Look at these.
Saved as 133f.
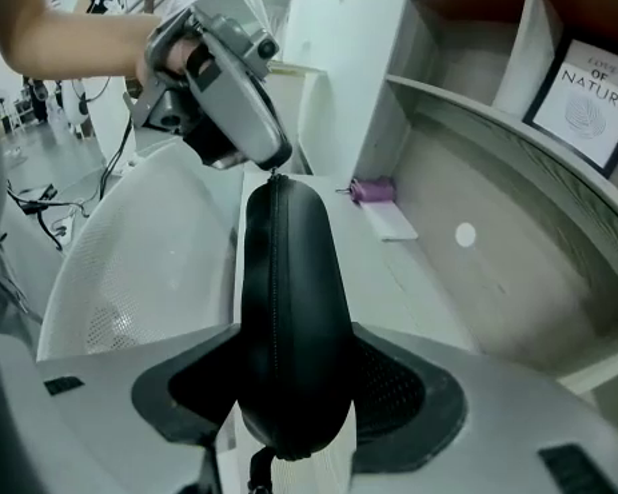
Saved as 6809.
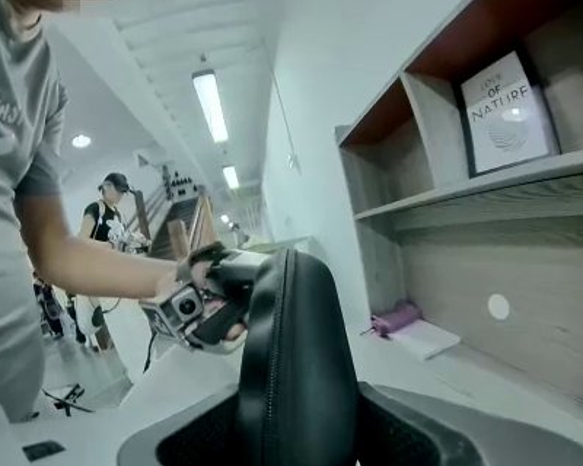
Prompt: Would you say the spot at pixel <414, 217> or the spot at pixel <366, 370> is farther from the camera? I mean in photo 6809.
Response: Of the pair the spot at pixel <414, 217> and the spot at pixel <366, 370>, the one farther out is the spot at pixel <414, 217>.

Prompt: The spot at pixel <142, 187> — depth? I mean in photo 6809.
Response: The z-distance from the camera to the spot at pixel <142, 187> is 3700 millimeters.

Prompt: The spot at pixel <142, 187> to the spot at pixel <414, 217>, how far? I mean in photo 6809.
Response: In the real scene, the spot at pixel <142, 187> and the spot at pixel <414, 217> are separated by 4491 millimeters, point to point.

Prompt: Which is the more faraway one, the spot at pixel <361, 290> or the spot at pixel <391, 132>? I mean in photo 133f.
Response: Of the pair the spot at pixel <361, 290> and the spot at pixel <391, 132>, the one farther out is the spot at pixel <391, 132>.

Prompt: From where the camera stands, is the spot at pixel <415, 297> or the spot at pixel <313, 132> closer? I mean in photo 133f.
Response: Between the spot at pixel <415, 297> and the spot at pixel <313, 132>, the one closer to the camera is the spot at pixel <415, 297>.

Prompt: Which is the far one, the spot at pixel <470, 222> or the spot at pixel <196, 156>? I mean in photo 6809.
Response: Between the spot at pixel <196, 156> and the spot at pixel <470, 222>, the one that lies farther from the camera is the spot at pixel <196, 156>.

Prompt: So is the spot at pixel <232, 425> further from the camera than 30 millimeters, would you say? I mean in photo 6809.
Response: yep

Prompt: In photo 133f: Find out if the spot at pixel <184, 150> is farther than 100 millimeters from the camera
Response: yep

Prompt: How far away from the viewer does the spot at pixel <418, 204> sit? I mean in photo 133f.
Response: Along the camera's viewing axis, the spot at pixel <418, 204> is 508 millimeters out.

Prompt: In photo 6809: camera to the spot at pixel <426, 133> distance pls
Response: The spot at pixel <426, 133> sits 311 millimeters from the camera.

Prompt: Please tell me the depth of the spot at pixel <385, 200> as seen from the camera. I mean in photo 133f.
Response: The camera depth at the spot at pixel <385, 200> is 593 millimeters.

